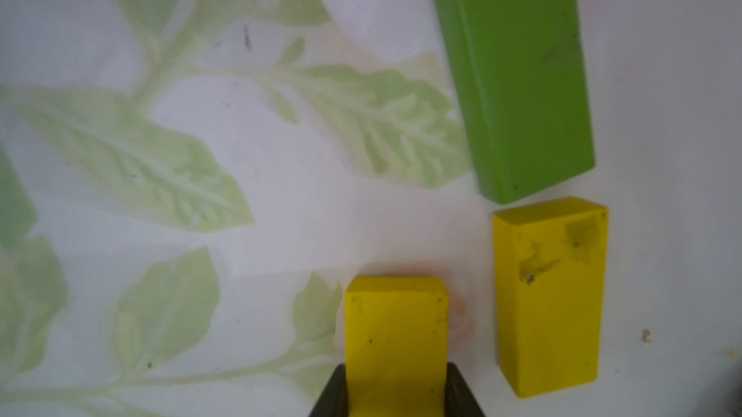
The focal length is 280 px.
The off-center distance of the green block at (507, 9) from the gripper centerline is 27 millimetres to the right.
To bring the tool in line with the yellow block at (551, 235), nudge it right.
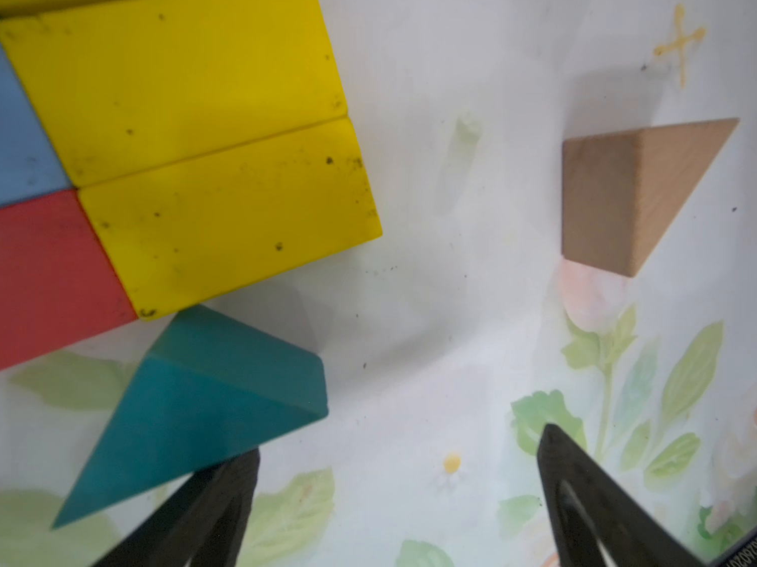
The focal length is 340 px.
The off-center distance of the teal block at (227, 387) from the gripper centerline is 38 millimetres to the left.
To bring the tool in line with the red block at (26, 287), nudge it left.
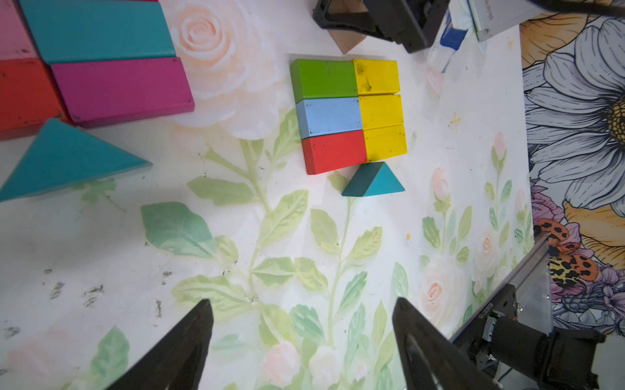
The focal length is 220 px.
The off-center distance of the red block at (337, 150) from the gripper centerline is 28 millimetres to the right.
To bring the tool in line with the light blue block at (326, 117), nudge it right.
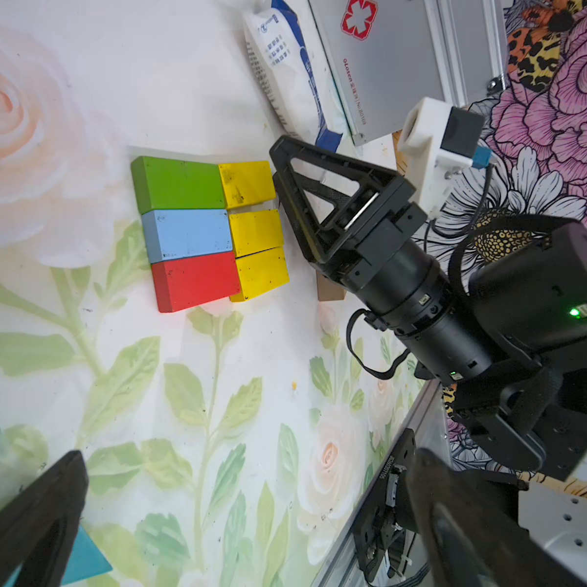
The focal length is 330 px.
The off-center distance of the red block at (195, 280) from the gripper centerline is 37 millimetres to the left.
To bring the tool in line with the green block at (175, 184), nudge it left.
